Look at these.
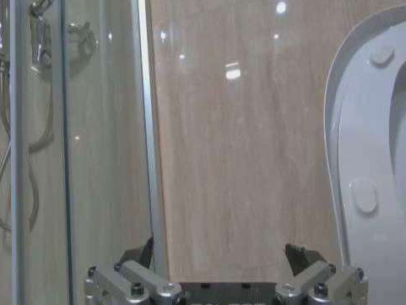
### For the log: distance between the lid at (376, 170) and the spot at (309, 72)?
43.9 cm.

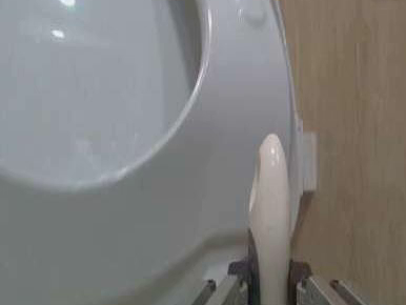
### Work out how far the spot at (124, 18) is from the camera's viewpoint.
33.2 cm.

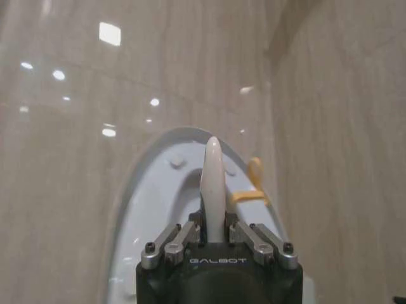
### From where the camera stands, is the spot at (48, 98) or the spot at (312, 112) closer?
The spot at (48, 98).

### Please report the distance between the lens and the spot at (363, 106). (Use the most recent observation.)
67.1 cm.

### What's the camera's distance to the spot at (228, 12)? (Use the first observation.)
88.7 cm.

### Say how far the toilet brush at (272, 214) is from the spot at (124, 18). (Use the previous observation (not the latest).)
22.4 cm.

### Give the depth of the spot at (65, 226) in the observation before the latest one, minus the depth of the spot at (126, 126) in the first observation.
-46.9 cm.

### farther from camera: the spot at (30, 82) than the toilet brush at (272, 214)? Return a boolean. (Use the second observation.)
True

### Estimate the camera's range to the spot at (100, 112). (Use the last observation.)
73.3 cm.

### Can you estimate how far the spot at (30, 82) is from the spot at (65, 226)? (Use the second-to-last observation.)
9.7 cm.

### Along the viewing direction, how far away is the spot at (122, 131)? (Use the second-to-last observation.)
30.1 cm.

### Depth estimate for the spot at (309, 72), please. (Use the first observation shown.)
81.5 cm.

